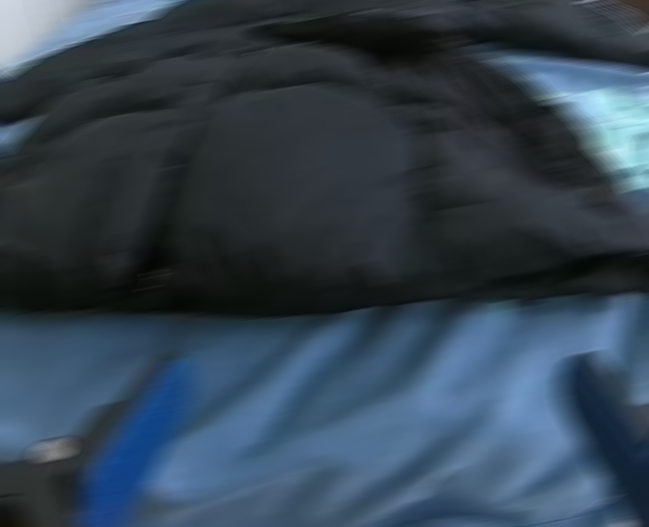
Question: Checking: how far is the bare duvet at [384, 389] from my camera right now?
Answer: 21.8 cm

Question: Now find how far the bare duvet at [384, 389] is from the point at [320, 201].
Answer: 10.6 cm

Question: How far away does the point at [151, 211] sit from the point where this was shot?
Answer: 24.9 cm

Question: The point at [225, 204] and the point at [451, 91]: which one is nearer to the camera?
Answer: The point at [225, 204]

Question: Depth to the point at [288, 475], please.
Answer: 20.1 cm

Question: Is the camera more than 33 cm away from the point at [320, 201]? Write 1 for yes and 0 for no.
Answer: 0

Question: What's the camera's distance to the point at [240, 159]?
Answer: 25.6 cm

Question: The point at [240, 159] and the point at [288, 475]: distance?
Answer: 17.9 cm

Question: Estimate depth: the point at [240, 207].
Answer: 23.4 cm

